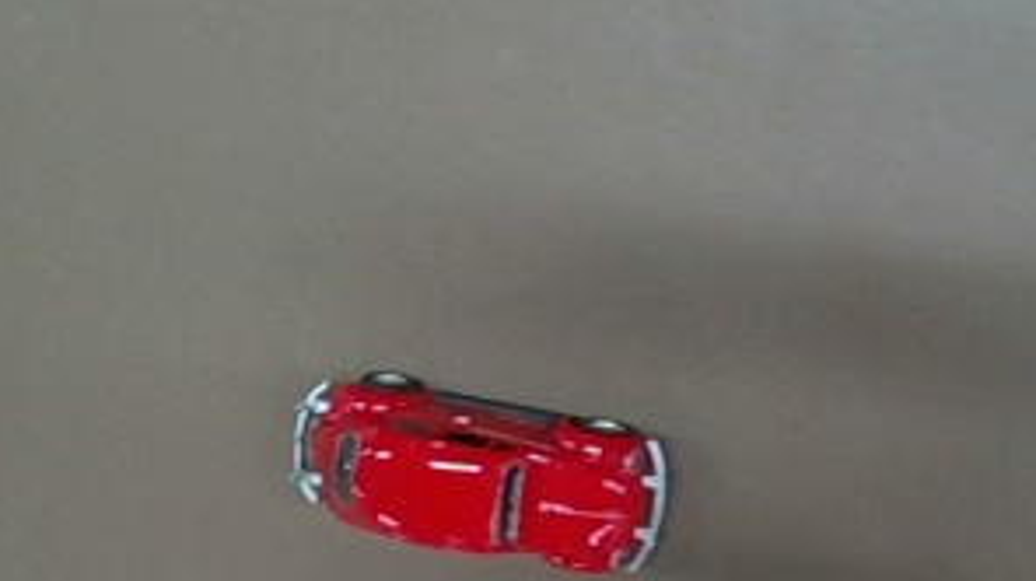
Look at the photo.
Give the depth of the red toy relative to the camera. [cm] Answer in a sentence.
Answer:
Measured from the camera, the red toy is 39.4 cm away.
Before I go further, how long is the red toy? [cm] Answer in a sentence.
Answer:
Measured along its longest side, the red toy is about 11.7 cm.
